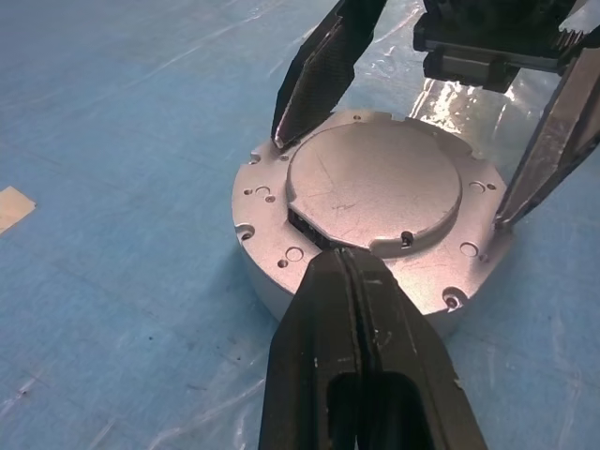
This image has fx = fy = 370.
depth from camera for the motor housing at pixel column 272, row 271
Answer in a sentence. The camera is 10.6cm from the motor housing at pixel column 272, row 271.
what's the real distance point column 379, row 99 to the motor housing at pixel column 272, row 271
Tell me briefly. Estimated: 16.6cm.
Looking at this photo, what's the depth of point column 379, row 99? Answer in a sentence. I'd estimate 23.0cm.
How much distance separates the camera from point column 86, row 80? Tell me briefly. About 25.2cm from the camera.
Give the depth of point column 223, row 424 relative to the camera. Answer in a sentence. Its depth is about 11.2cm.
What's the distance to point column 567, row 102 from the camera position? Tell me briefly. About 10.0cm from the camera.
